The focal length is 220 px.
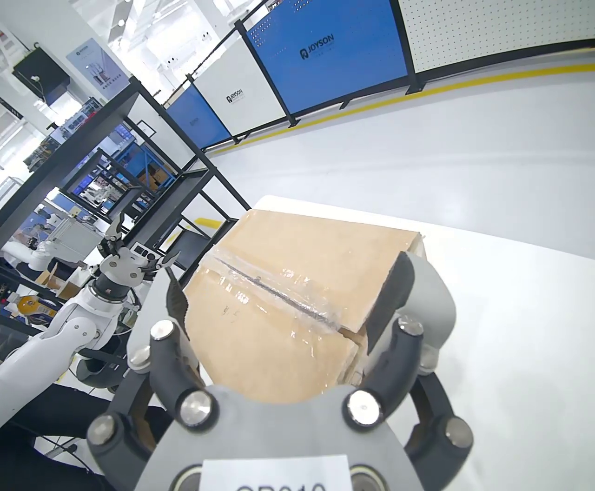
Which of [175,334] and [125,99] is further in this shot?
[125,99]

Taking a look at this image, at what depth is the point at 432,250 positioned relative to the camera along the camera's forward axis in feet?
1.176

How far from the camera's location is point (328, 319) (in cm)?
21.2

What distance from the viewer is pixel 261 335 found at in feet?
0.798

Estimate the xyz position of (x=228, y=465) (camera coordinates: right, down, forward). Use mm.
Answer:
(-13, 47, 47)

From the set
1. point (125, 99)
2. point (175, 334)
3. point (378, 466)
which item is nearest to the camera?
point (378, 466)

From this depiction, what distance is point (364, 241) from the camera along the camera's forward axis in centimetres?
24.0

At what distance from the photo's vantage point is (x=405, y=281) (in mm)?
85

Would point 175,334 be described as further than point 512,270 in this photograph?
No

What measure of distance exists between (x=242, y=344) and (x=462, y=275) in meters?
0.316

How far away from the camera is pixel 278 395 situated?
0.653ft

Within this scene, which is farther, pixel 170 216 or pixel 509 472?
pixel 170 216

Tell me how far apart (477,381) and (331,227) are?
242 mm

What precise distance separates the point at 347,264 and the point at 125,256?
39.1 centimetres

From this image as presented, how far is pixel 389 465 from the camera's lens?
0.048m

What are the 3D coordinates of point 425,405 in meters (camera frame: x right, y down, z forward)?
(0.045, 0.053, 0.073)

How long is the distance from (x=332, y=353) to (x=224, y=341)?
5.28 inches

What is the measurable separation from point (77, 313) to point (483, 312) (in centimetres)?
62.8

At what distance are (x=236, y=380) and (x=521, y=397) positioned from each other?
29.9 centimetres

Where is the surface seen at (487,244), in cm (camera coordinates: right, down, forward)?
(29.5, -0.4, 31.9)

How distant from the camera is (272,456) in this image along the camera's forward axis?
0.160 feet

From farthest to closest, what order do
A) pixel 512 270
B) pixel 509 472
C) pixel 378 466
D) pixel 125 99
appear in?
pixel 125 99 → pixel 512 270 → pixel 509 472 → pixel 378 466

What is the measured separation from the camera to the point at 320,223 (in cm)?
29.1
